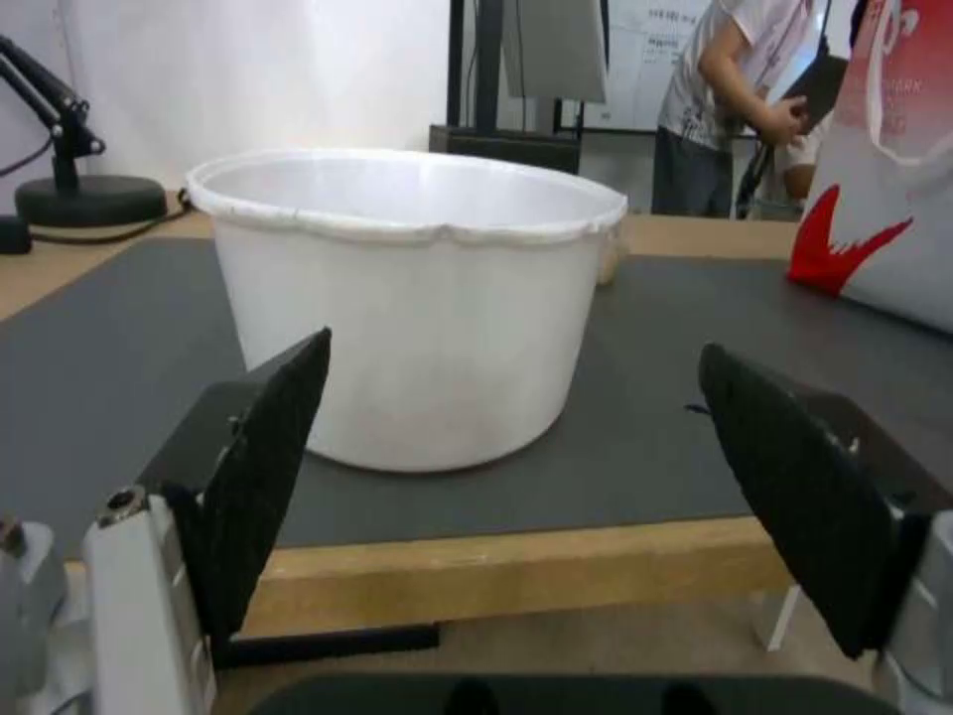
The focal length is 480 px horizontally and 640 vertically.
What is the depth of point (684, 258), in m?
0.59
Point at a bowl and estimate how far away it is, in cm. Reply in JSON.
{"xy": [417, 299], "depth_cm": 18.8}
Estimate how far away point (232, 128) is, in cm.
73.8
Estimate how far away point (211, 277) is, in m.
0.42
